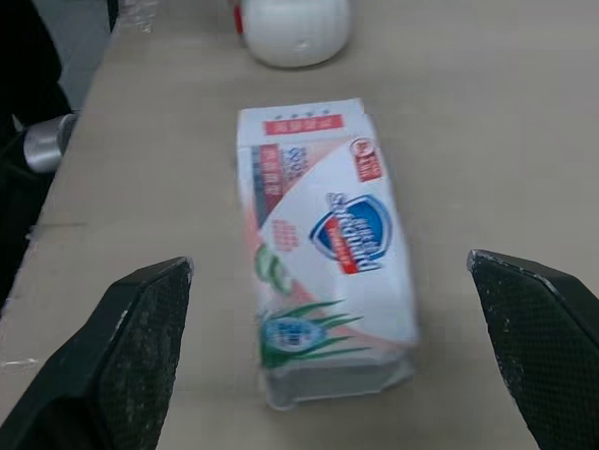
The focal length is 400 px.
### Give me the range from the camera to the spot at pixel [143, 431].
6.9 centimeters

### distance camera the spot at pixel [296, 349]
11.6 centimeters

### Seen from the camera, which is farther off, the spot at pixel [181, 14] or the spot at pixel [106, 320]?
The spot at pixel [181, 14]

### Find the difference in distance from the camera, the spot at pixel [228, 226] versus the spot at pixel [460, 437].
7.5 centimeters

